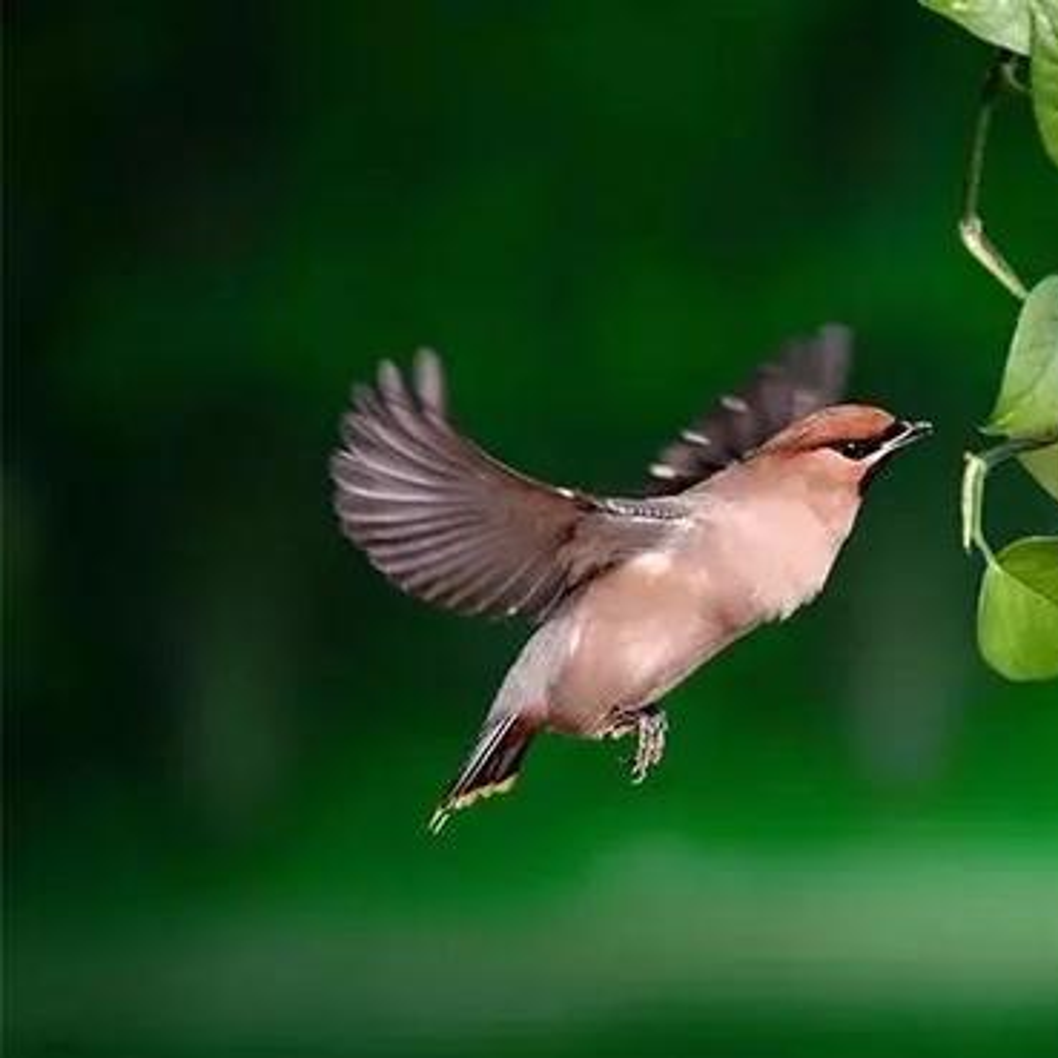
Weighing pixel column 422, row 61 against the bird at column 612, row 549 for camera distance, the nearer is the bird at column 612, row 549.
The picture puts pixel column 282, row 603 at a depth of 1.33 m.
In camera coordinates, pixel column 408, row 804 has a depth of 1.31 m.
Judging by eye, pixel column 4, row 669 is 1.34 m from the camera.
